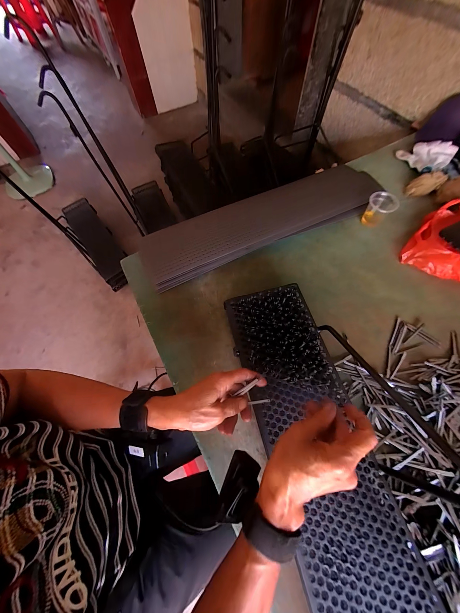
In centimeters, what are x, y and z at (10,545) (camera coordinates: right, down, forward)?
(-16.9, 18.5, 16.9)

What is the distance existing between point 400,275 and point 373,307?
117 millimetres

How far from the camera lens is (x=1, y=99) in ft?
4.09

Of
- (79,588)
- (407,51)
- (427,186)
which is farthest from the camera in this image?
(407,51)

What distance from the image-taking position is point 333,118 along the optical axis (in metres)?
1.07

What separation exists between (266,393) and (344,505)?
0.16 m

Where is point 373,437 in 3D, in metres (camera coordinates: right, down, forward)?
(0.136, 0.125, 0.207)

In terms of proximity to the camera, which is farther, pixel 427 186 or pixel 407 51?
pixel 407 51

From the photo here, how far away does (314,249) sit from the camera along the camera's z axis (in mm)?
534

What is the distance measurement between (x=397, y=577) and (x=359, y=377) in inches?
9.56

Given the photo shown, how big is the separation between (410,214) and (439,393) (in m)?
0.47

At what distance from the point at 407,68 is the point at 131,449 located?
1.34 meters

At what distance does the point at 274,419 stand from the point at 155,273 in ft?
1.20

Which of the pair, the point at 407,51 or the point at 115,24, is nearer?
the point at 407,51

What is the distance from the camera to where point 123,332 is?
1056 mm

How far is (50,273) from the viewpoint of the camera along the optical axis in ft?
3.80

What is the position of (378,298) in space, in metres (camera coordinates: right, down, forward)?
(0.327, -0.019, 0.482)

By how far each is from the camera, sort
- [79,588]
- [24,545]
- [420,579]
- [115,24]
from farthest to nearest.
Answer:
1. [115,24]
2. [420,579]
3. [79,588]
4. [24,545]

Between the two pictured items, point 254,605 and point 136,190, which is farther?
point 136,190

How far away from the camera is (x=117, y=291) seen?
3.638 ft

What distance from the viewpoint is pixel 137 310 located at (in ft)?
3.59

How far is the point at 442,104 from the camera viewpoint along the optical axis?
27.00 inches

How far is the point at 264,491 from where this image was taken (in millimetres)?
225
